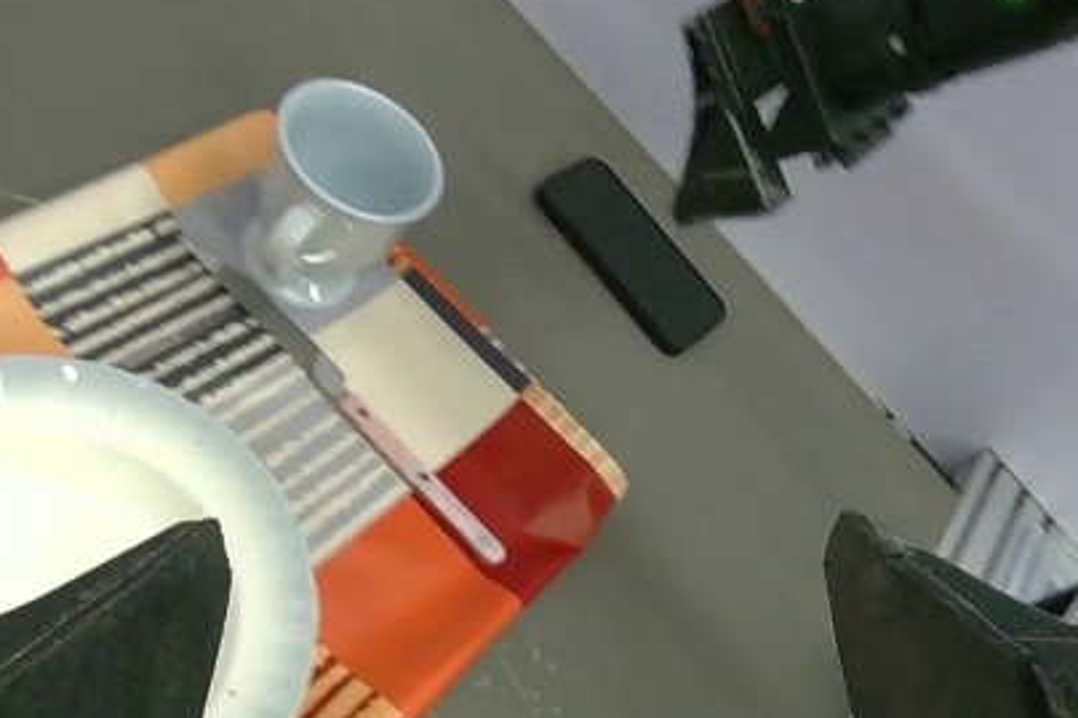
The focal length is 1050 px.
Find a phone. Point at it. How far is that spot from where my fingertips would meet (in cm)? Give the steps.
Where the fingertips would meet: at (521, 544), depth ≈ 14.9 cm
Phone: at (588, 201), depth ≈ 72.0 cm
Ahead = object depth - fingertip depth = 72.0 - 14.9 = 57.1 cm
Right of the fingertips ≈ 4.9 cm
Down from the fingertips ≈ -16.3 cm
Total distance = √(ahead² + right² + down²) = √(57.1² + 4.9² + (-16.3)²) = 59.6 cm
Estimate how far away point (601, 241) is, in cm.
70.6
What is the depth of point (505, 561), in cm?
54.4
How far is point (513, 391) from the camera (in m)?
0.589
